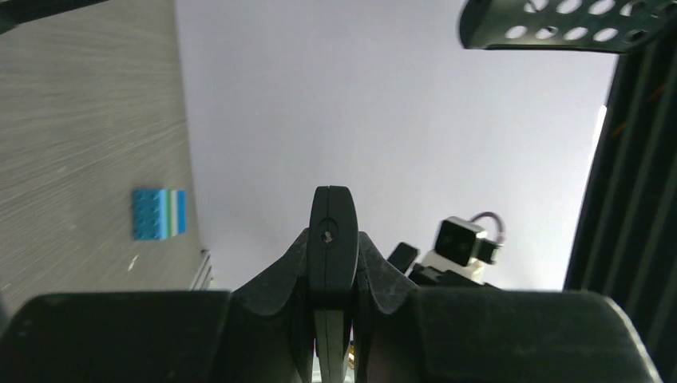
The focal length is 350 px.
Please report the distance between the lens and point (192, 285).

about 25.9 in

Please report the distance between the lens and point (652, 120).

about 72.3 in

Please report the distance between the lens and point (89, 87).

about 13.4 in

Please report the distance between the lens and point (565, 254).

about 36.1 in

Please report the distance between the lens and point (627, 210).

about 78.4 in

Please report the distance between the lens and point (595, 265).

about 86.7 in

